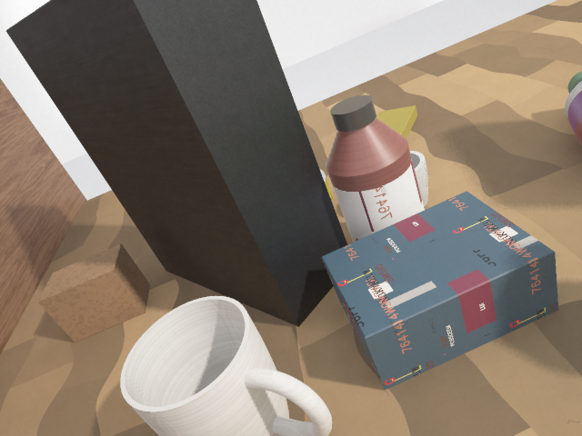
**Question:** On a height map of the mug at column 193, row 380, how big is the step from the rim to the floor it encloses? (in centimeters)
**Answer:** 7.6

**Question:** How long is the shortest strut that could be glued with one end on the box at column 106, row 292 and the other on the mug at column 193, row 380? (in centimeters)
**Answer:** 14.7

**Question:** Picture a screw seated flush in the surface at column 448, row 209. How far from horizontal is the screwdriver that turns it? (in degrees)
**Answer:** 90

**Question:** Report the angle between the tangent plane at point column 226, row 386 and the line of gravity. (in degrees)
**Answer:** 0

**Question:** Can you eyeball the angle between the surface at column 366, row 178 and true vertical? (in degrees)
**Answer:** 1

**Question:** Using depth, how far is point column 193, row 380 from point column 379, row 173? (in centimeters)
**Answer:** 18.5

